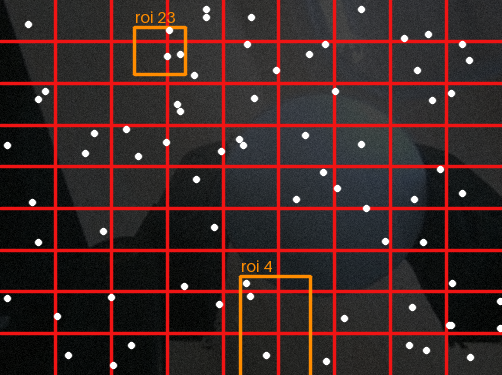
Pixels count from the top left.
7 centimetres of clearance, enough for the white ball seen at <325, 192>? yes
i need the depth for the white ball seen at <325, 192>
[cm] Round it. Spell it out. eight centimetres
